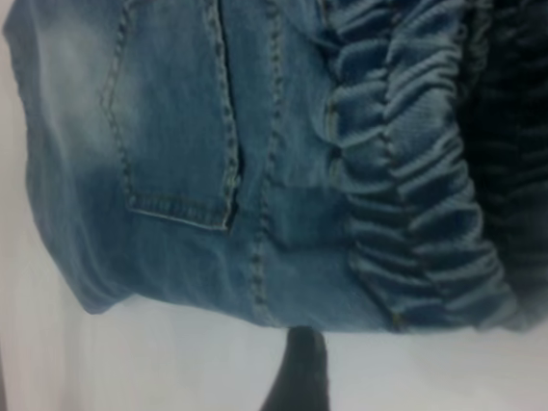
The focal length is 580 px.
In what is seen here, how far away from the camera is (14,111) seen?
63.9 centimetres

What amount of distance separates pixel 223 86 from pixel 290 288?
9.9cm

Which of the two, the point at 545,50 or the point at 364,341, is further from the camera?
the point at 364,341

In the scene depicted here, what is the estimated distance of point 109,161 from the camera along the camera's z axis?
1.154 feet

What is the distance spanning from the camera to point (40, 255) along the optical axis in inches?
23.78

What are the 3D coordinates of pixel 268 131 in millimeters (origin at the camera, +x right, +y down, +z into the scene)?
(-2, -28, 224)

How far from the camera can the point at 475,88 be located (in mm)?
161

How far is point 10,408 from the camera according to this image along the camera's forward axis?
86.4 cm

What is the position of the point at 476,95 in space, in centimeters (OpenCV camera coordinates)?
(5.5, -3.0, 16.2)

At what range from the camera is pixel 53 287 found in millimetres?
577

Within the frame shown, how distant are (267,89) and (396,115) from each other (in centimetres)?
9.5

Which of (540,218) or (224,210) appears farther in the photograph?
(224,210)

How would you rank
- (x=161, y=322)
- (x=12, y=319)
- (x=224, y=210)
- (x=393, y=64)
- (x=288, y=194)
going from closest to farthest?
(x=393, y=64)
(x=288, y=194)
(x=224, y=210)
(x=161, y=322)
(x=12, y=319)

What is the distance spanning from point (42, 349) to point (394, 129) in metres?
0.606

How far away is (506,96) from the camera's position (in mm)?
157

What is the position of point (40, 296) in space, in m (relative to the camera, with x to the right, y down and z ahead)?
(-0.249, 0.098, 0.624)

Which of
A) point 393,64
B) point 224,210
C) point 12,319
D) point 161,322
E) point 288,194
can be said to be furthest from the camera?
point 12,319

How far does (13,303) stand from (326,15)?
0.713 metres

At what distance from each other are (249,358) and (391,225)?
0.167m

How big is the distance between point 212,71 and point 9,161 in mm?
513

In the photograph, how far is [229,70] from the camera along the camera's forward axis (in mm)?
247

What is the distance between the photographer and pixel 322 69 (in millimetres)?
170
